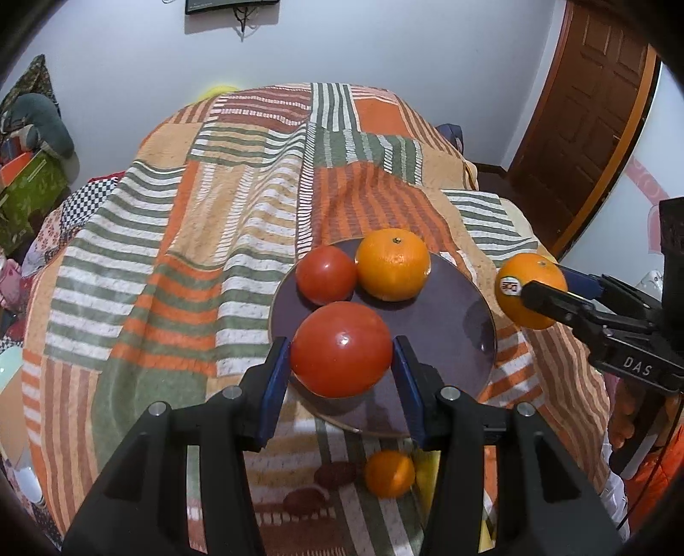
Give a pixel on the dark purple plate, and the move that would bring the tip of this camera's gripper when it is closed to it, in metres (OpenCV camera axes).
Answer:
[452, 329], offset (0.096, 0.012, 0.083)

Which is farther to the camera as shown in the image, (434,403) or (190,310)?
(190,310)

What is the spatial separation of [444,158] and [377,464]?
0.509 m

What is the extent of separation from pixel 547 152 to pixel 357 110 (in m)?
1.779

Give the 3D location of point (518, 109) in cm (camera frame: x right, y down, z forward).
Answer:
(133.0, -126.3, 136.2)

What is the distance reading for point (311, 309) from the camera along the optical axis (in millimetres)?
214

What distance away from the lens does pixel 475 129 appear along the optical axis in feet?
4.785

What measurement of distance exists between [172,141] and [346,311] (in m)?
0.410

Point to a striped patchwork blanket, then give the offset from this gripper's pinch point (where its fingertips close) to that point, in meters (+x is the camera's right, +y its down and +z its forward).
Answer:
(170,257), offset (-0.162, -0.053, 0.079)

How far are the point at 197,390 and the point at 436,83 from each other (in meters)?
1.650

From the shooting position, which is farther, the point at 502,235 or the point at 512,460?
the point at 502,235

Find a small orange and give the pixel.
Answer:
(389, 472)

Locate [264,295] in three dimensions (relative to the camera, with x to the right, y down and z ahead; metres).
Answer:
(-0.067, 0.016, 0.218)

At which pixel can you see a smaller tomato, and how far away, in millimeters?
(326, 280), 196 millimeters

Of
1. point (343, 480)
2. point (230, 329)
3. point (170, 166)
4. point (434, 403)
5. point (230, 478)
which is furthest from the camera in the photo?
point (170, 166)

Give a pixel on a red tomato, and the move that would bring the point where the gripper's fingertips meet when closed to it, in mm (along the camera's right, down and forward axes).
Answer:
(342, 348), offset (0, -7, -32)

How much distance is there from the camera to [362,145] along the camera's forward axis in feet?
1.318

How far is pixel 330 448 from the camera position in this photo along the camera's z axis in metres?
0.147

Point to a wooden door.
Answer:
(589, 119)

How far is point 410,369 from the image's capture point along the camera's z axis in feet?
0.287

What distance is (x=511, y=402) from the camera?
17.5cm

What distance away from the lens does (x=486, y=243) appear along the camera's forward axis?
0.995 ft

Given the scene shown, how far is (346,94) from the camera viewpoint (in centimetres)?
51.8
